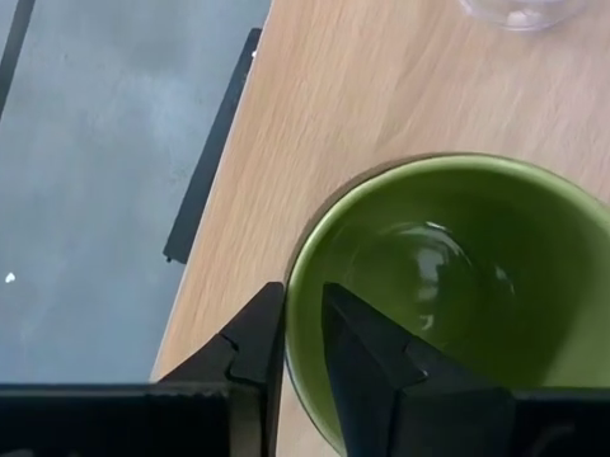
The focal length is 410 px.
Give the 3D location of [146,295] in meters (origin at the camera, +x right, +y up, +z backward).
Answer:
(-0.472, -0.199, -1.190)

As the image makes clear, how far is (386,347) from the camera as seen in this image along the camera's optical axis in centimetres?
7.1

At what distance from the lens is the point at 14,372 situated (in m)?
1.242

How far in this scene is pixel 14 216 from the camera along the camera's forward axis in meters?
1.231

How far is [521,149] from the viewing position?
0.200m

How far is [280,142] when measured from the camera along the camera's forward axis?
0.196m

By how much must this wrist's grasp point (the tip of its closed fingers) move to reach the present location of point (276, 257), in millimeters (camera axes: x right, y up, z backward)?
(-16, 6, -93)

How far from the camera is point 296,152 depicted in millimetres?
197

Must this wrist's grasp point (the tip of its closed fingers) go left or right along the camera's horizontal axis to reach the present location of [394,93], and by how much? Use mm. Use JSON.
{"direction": "right", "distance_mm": 41}

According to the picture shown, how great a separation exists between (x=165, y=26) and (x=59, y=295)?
880 mm

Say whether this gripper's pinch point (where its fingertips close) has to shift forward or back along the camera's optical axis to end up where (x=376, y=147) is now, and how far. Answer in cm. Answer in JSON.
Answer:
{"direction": "forward", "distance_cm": 9.0}

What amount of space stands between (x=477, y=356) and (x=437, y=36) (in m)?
0.149

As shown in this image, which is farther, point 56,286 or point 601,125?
point 56,286

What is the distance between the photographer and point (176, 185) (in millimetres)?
1171

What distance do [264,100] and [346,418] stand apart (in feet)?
0.493

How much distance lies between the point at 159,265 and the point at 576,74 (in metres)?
1.146

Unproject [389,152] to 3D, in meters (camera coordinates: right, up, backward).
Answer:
(0.040, 0.036, -0.201)

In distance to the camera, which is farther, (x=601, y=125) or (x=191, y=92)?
(x=191, y=92)

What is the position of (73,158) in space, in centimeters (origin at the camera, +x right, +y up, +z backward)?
(-71.2, 21.7, -120.7)

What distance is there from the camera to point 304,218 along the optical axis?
20.0cm

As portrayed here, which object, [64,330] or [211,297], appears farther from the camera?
[64,330]

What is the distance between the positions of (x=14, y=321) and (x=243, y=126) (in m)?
1.423

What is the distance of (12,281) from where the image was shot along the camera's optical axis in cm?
123.7

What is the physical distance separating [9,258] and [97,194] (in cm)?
37.4

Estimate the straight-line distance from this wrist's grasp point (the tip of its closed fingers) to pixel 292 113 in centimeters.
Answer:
11.3
